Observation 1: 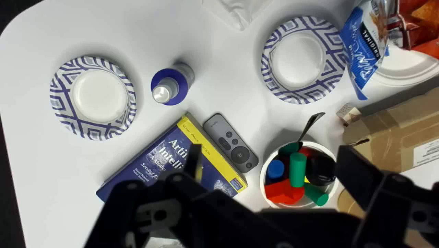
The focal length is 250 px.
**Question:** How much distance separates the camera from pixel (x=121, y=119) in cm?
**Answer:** 48cm from the camera.

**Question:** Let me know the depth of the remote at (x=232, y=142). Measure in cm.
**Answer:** About 51cm.

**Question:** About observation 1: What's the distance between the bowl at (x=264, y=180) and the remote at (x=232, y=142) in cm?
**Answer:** Roughly 10cm in a straight line.

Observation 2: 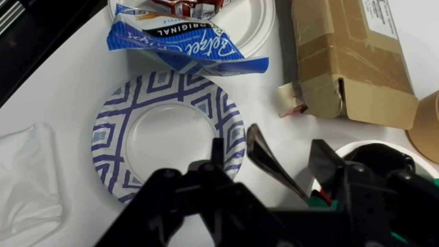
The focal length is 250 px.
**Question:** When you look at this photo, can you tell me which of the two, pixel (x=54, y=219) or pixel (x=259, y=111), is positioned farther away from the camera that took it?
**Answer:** pixel (x=259, y=111)

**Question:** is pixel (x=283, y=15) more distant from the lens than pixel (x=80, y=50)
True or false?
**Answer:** True

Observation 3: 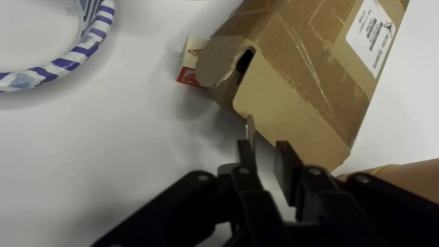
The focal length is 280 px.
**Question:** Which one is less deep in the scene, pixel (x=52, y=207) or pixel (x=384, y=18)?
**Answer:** The closer one is pixel (x=52, y=207).

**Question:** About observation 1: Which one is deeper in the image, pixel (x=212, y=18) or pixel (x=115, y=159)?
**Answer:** Pixel (x=115, y=159), I'd say.

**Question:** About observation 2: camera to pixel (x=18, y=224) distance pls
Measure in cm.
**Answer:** Close to 22cm.

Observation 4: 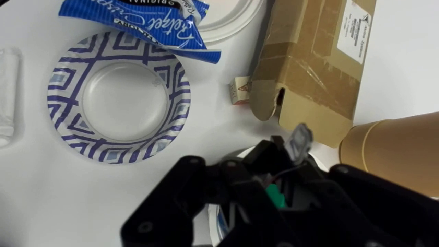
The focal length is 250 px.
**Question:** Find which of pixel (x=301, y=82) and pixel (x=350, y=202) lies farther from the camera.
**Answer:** Looks like pixel (x=301, y=82).

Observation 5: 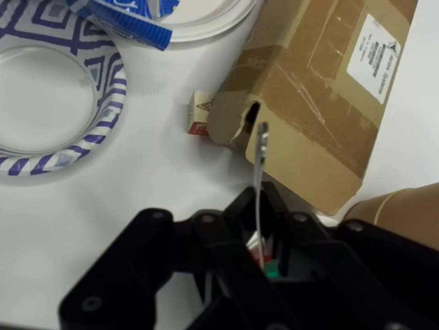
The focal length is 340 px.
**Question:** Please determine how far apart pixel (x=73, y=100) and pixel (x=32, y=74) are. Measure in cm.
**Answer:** About 4cm.

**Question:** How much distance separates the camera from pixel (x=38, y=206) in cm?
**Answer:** Estimated at 26cm.

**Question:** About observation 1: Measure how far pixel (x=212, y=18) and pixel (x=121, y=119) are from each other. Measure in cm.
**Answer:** They're about 25cm apart.

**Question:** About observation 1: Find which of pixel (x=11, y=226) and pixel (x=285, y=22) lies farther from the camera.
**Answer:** Pixel (x=11, y=226) is further away.

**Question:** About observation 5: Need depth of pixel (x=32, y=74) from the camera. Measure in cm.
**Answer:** The camera is 28cm from pixel (x=32, y=74).

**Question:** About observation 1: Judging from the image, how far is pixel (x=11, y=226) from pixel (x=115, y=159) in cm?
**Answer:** That's roughly 117cm.

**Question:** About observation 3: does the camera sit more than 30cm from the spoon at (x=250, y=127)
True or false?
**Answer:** False

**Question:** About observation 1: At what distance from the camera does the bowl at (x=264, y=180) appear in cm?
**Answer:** It's about 49cm away.

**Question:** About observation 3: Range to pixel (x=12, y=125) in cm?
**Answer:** About 20cm from the camera.

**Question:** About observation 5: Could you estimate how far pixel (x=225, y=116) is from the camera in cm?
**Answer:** 25cm, roughly.

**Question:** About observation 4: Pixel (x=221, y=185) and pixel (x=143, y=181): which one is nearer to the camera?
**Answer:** Pixel (x=221, y=185).

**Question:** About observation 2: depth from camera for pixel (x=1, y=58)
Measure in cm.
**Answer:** It's about 29cm away.

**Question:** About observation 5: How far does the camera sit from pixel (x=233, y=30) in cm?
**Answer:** 36cm from the camera.

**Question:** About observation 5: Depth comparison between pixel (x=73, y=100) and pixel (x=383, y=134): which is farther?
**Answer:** Pixel (x=383, y=134) lies farther out.

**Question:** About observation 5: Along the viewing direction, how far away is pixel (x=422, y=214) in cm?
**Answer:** Pixel (x=422, y=214) sits about 25cm away.

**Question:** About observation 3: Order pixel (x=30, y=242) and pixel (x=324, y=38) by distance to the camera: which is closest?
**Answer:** Pixel (x=30, y=242) is closest.

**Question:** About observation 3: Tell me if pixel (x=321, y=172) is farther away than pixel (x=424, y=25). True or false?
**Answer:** False

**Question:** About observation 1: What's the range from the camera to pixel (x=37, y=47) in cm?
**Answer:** It's 45cm away.

